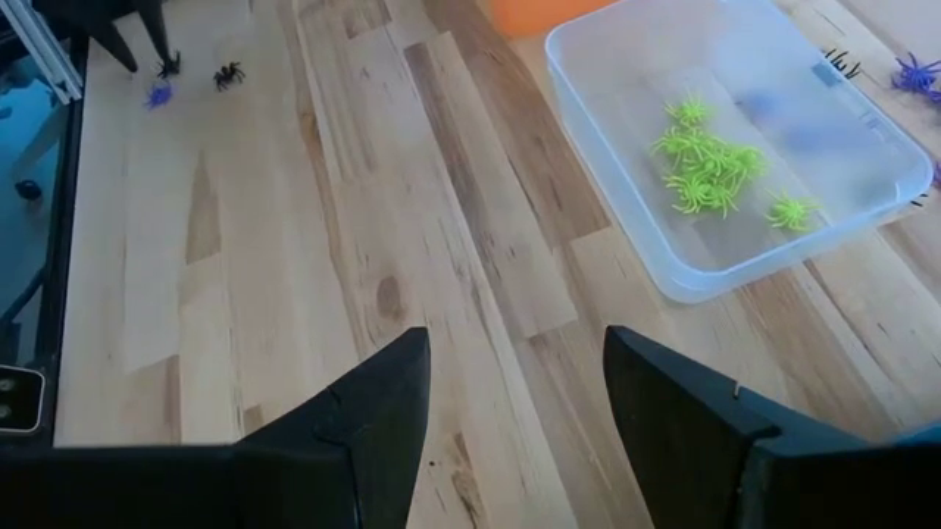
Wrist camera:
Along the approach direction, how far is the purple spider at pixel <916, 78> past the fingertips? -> 23.5 cm
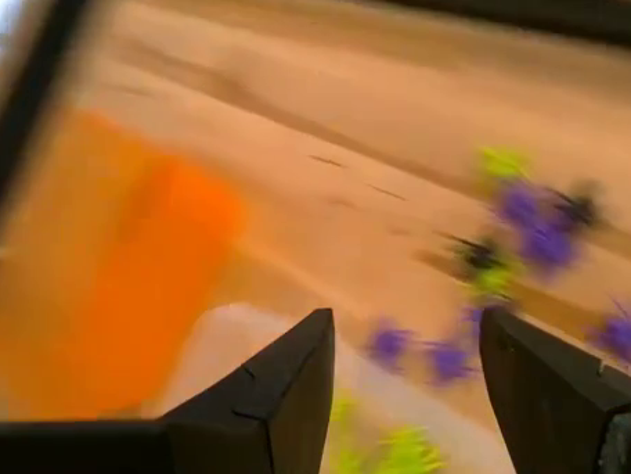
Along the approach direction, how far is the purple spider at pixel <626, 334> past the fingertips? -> 8.2 cm
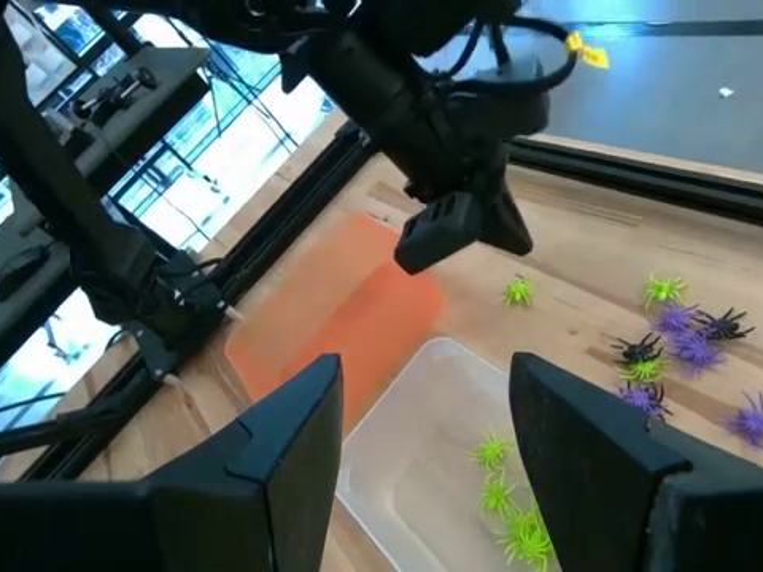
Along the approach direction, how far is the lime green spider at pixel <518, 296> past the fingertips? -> 30.0 cm
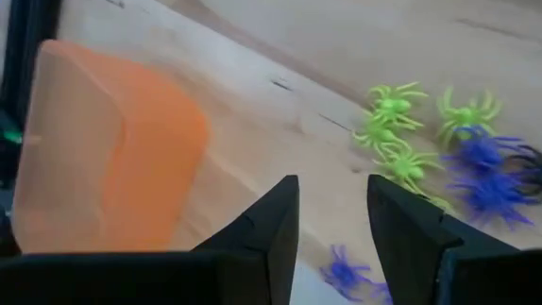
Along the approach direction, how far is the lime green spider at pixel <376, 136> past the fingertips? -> 6.2 cm
